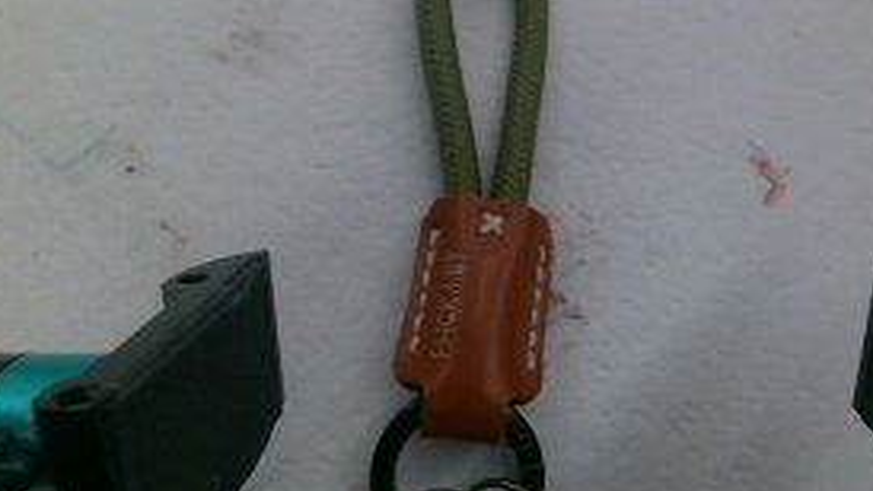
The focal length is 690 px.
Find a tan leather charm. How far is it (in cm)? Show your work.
Location: (473, 323)
Edge pixels: (460, 438), (487, 197)
Size in pixels = √((487 - 460)² + (438 - 197)²) = 243 px
Actual size ≈ 4.0 cm
Distance = focal length × actual size / size in pixels = 690 × 4.0 / 243 = 11.4 cm
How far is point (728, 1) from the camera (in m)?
0.148
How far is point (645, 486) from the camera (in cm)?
11.7
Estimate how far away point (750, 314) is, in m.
0.128
